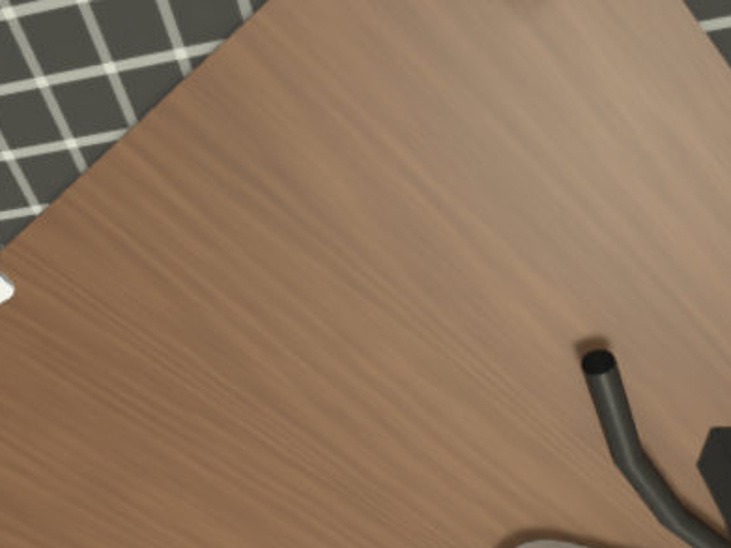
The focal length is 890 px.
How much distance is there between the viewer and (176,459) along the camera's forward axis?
0.677 ft

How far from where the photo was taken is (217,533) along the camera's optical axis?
0.227 m

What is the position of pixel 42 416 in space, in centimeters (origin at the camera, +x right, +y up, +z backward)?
(-7.3, -3.2, -19.6)

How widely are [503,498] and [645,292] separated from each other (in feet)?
0.226

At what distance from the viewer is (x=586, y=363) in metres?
0.182

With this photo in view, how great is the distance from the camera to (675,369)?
18.4 cm

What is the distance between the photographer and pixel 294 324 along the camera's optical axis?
6.96 inches

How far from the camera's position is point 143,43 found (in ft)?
0.452

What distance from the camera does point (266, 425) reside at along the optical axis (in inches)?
7.78

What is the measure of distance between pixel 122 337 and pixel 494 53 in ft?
0.305

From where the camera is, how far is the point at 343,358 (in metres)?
0.183

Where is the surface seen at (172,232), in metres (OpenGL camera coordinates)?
(-0.035, 0.008, -0.162)

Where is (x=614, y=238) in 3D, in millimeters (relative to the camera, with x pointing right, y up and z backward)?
(44, 6, -162)

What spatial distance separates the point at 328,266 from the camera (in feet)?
0.547
